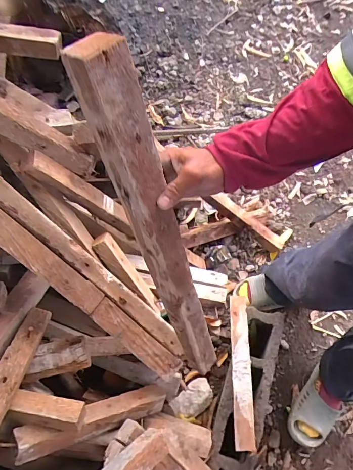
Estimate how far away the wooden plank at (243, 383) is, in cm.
81.7
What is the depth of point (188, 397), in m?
0.867
